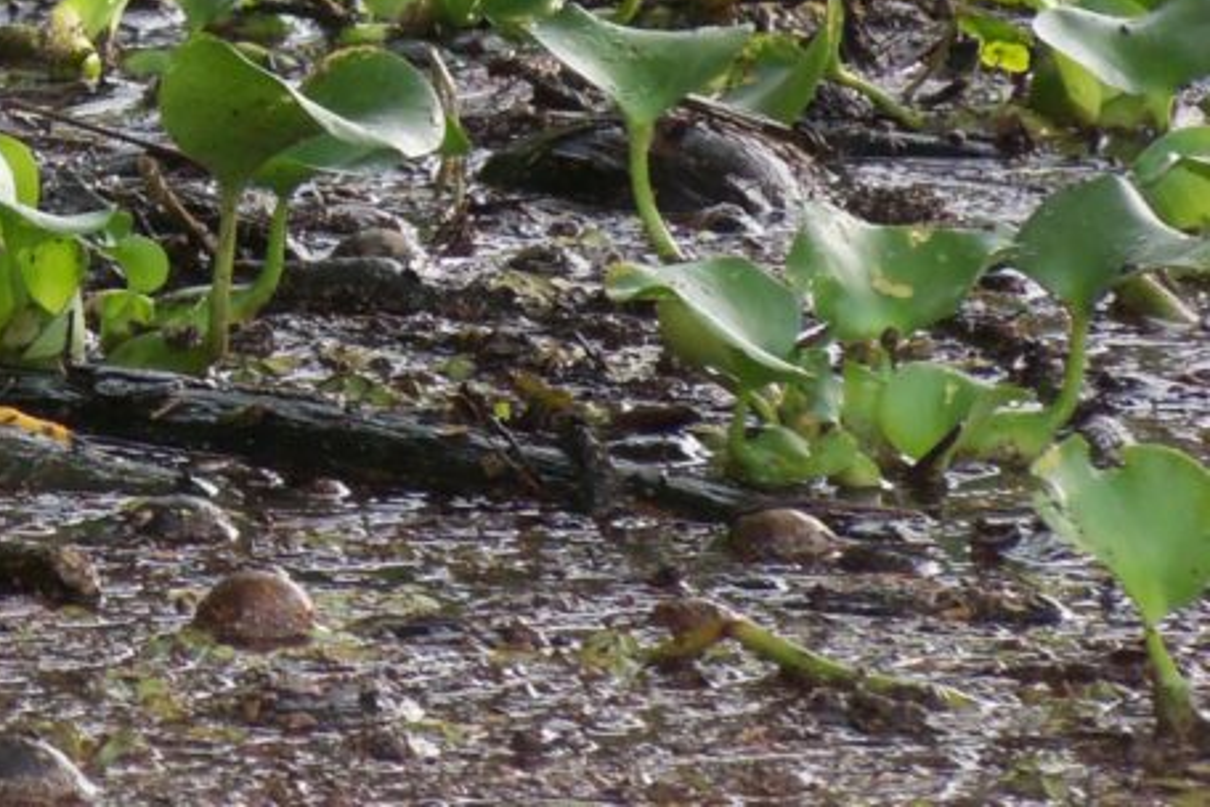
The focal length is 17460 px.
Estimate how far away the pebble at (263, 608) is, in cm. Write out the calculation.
Edges: (194, 613), (317, 613)
True span ≈ 3.9 cm
Span in the image = 317 − 194 = 123 px
Distance = focal length × true span / span in the image = 17460 × 3.9 / 123 = 553.6 cm
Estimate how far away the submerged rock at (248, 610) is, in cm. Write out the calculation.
Edges: (193, 616), (318, 616)
True span ≈ 3.9 cm
Span in the image = 318 − 193 = 125 px
Distance = focal length × true span / span in the image = 17460 × 3.9 / 125 = 544.8 cm
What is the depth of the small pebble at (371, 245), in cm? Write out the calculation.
Edges: (337, 244), (421, 253)
True span ≈ 2.9 cm
Span in the image = √((421 − 337)² + (253 − 244)²) = 84 px
Distance = focal length × true span / span in the image = 17460 × 2.9 / 84 = 602.8 cm
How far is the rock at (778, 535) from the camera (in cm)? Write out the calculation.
Edges: (728, 536), (840, 540)
True span ≈ 3.6 cm
Span in the image = √((840 − 728)² + (540 − 536)²) = 112 px
Distance = focal length × true span / span in the image = 17460 × 3.6 / 112 = 561.2 cm
